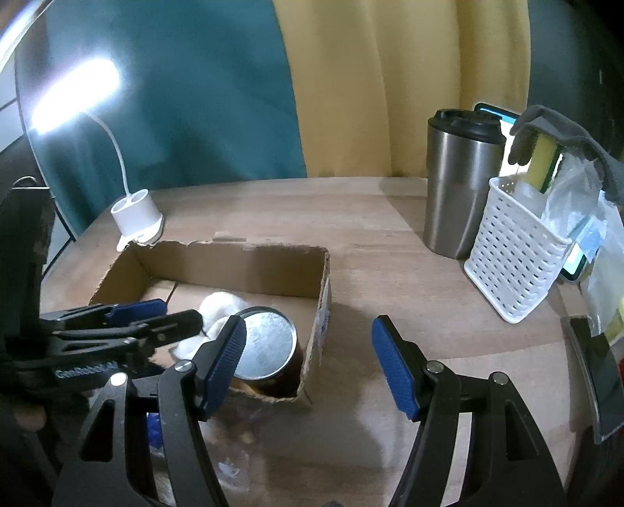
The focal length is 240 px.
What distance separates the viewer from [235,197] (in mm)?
433

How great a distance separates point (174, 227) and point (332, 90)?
0.359 metres

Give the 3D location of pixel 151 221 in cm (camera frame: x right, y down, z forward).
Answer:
(-29.8, -6.1, 37.4)

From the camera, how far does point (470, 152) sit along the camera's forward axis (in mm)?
165

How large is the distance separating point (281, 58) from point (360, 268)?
13.52 inches

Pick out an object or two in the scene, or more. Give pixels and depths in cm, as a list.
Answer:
- wooden desk (390, 218): 32.9 cm

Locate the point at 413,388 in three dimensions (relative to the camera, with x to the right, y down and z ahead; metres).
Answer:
(0.034, 0.045, 0.065)

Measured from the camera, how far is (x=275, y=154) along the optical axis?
16.91 inches

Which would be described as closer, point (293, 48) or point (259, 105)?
point (293, 48)

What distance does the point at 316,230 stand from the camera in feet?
1.083

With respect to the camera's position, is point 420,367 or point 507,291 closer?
point 420,367

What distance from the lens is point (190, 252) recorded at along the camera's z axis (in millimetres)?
231

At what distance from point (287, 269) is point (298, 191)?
0.241 metres

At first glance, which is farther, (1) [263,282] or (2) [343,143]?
(2) [343,143]

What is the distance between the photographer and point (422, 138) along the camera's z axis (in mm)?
366

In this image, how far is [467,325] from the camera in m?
0.191

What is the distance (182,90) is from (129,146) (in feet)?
0.761

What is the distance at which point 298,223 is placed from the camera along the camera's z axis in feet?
1.139
